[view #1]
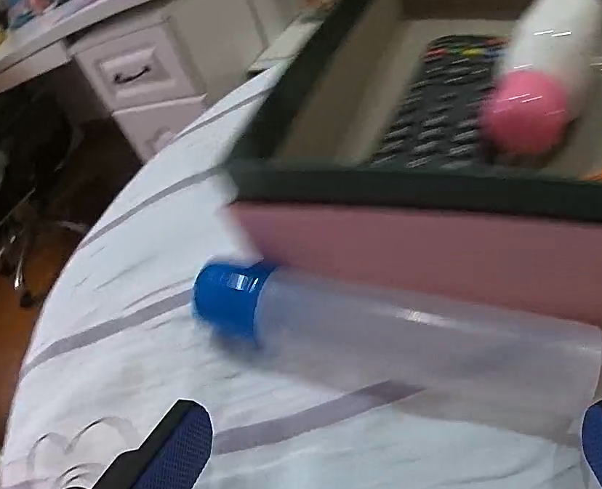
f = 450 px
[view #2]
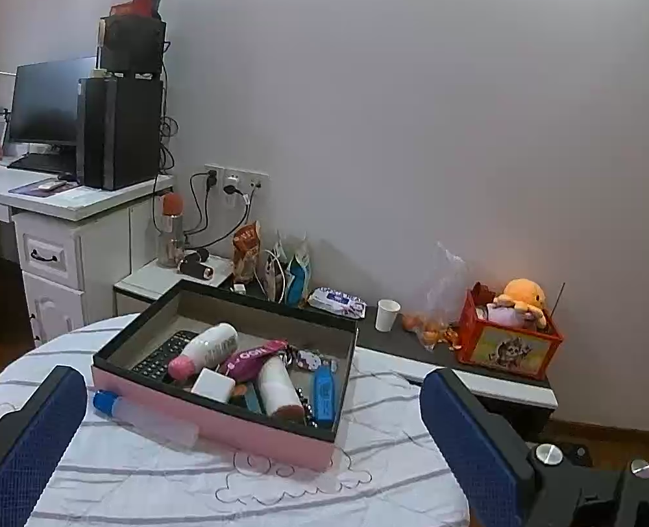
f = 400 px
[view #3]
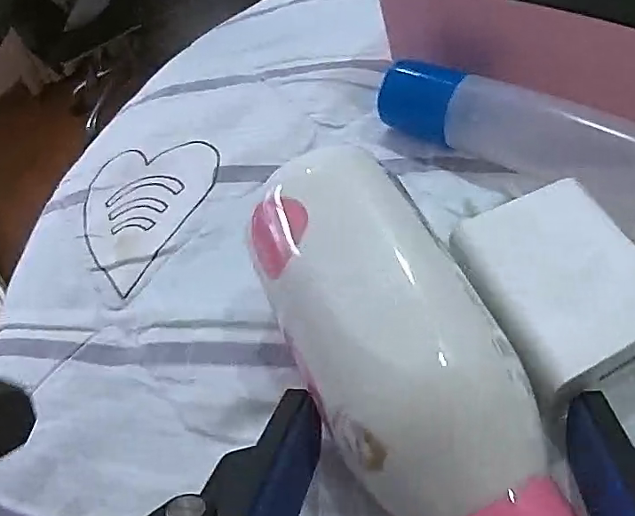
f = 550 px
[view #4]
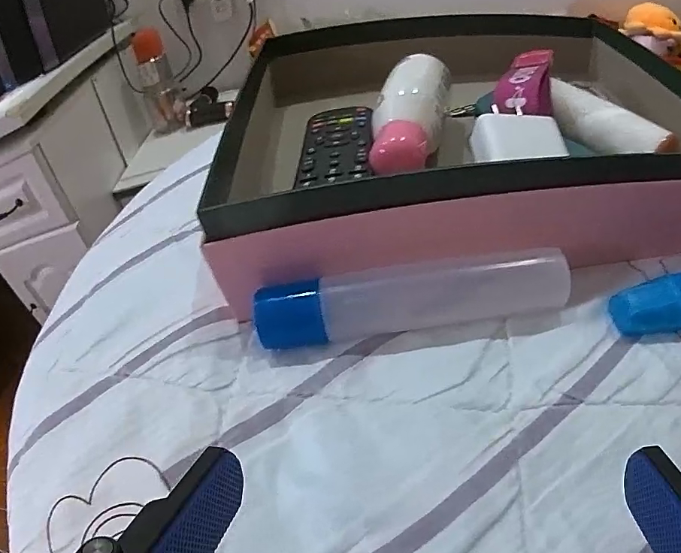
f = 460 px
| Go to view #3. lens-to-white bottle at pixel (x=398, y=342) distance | 4 inches |
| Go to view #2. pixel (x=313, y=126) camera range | 50 inches |
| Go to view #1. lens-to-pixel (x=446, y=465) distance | 4 inches |
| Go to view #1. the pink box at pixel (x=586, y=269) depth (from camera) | 4 inches |
